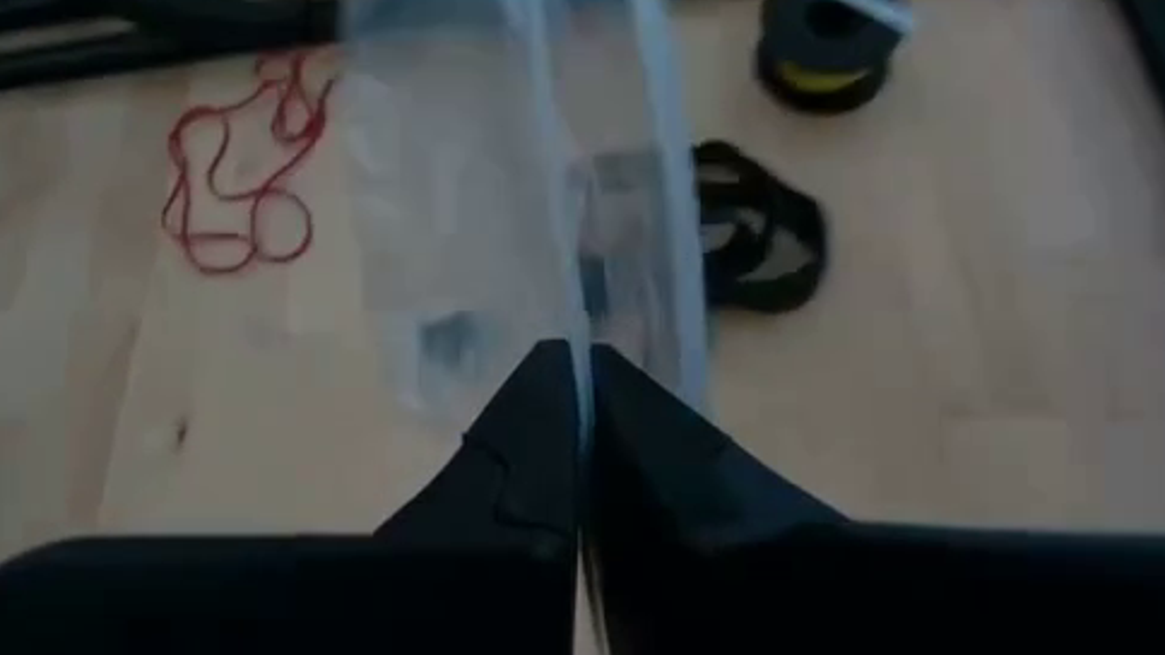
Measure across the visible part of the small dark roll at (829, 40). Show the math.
Actual size ≈ 6.7 cm
Endpoints: (762, 10), (889, 67)
Apparent size = √((889 − 762)² + (67 − 10)²) = 139 px
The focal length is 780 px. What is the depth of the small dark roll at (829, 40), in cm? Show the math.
Distance = focal length × actual size ÷ apparent size = 780 × 6.7 ÷ 139 = 37.6 cm
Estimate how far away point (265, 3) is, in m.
0.48
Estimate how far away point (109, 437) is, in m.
0.40
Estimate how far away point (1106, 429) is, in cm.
30.9
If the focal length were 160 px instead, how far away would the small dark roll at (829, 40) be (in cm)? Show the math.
Distance = focal length × actual size ÷ apparent size = 160 × 6.7 ÷ 139 = 7.7 cm
